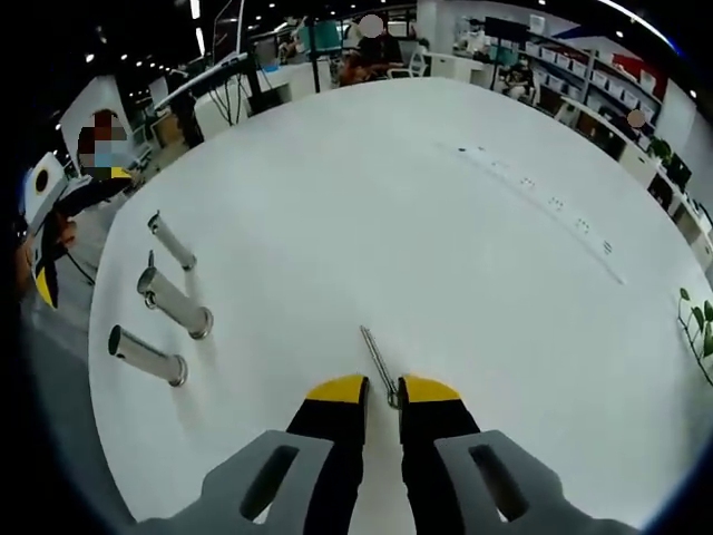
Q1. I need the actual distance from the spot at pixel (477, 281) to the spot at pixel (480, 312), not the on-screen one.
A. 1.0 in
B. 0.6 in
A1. A

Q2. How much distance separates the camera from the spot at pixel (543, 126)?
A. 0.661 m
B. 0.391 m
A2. B

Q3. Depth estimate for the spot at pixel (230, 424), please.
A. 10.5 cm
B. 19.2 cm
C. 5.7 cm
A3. A

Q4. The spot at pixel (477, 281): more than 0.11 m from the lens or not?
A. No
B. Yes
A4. B

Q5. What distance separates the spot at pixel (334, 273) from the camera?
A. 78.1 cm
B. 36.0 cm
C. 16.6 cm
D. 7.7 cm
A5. C

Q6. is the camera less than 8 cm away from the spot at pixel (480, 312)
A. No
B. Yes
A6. A

